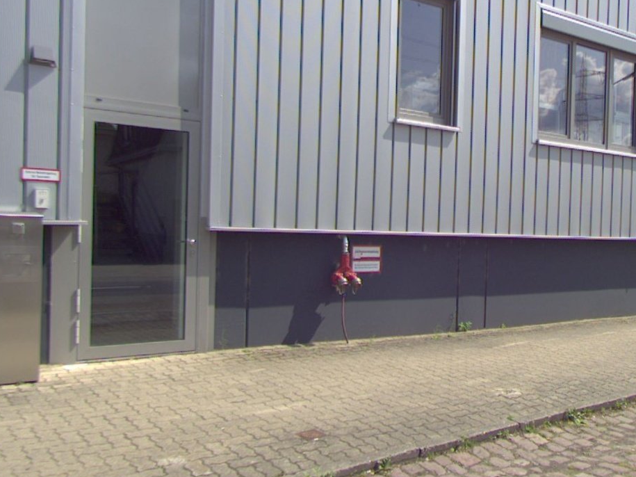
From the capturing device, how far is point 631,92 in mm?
11439

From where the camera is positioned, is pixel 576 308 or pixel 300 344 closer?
pixel 300 344

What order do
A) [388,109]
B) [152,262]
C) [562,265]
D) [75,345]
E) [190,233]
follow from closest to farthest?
[190,233] → [75,345] → [388,109] → [152,262] → [562,265]

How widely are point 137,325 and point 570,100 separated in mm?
8239

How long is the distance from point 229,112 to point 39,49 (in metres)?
1.77

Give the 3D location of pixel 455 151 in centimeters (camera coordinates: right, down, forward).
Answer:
(174, -106, 858)

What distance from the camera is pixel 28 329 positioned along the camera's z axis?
5.75 metres

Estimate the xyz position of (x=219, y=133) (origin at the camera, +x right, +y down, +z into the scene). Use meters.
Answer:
(-0.95, -1.01, 7.07)

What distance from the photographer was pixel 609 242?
34.2 ft

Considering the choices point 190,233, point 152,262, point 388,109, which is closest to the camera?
point 190,233

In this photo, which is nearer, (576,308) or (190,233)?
(190,233)

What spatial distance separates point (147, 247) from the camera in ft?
30.6

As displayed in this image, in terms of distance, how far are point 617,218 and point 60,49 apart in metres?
8.09

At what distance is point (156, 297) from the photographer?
887 centimetres

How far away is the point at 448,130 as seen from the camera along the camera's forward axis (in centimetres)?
844

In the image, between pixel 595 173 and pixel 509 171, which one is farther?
pixel 595 173

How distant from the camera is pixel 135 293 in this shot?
9113 millimetres

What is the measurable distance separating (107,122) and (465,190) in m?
4.36

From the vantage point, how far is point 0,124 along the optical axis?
5.95 m

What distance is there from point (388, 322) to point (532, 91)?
146 inches

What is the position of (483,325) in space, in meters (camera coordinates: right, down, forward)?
(2.24, 1.14, 9.15)

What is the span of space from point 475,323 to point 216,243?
381 centimetres

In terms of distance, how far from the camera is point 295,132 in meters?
7.44
